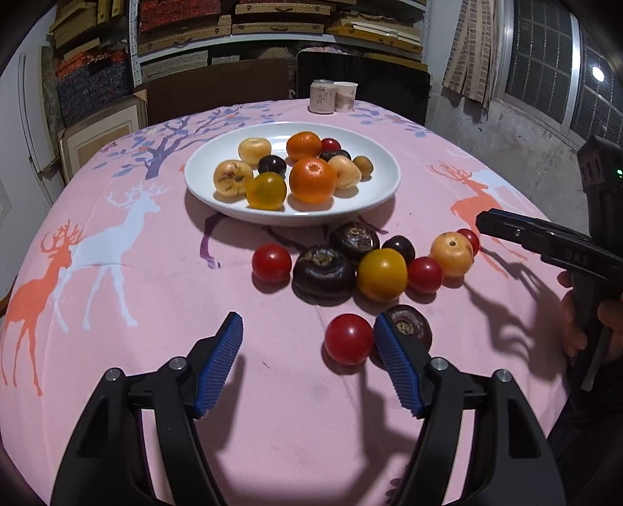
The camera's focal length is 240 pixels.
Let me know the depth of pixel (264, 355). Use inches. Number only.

5.6

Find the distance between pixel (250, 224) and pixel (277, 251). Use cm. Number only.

6.7

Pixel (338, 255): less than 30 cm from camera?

Yes

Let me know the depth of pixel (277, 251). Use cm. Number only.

17.3

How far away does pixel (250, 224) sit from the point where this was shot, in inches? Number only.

8.9

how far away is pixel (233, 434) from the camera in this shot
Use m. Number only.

0.104

